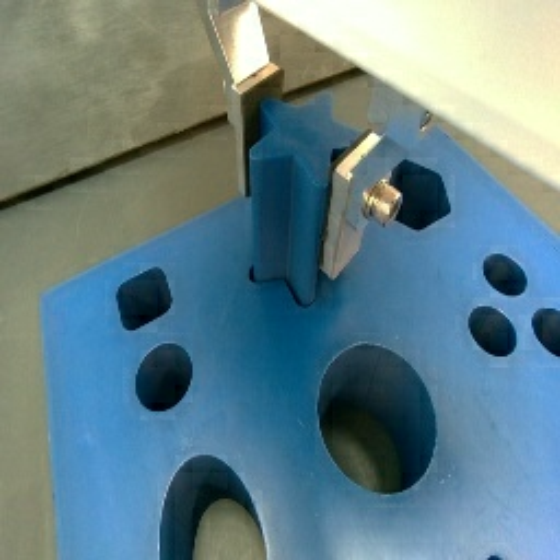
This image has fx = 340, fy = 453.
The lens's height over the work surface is 7 in.
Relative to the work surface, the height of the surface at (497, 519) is 2 in.
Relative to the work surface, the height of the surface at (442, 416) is 2 in.
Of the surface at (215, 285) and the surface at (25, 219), the surface at (215, 285) is higher.
